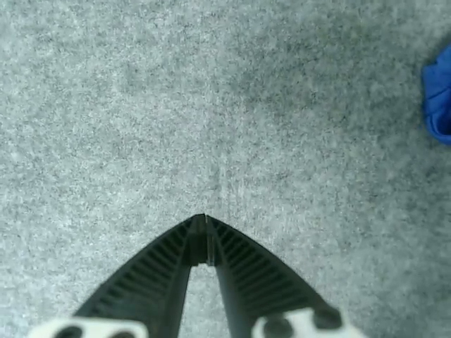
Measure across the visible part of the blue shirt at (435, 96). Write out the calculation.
True span ≈ 4.7 cm
Opposite edges: (435, 57), (435, 138)
Span in the image = 138 − 57 = 81 px
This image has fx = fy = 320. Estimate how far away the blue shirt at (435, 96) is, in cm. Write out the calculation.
Distance from the camera = focal length × true span / span in the image = 320 × 4.7 / 81 = 18.6 cm
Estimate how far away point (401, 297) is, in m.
0.222
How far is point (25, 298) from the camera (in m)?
0.242
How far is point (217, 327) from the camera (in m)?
0.237
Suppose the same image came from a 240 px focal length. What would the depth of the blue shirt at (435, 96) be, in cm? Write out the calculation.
Distance from the camera = focal length × true span / span in the image = 240 × 4.7 / 81 = 13.9 cm
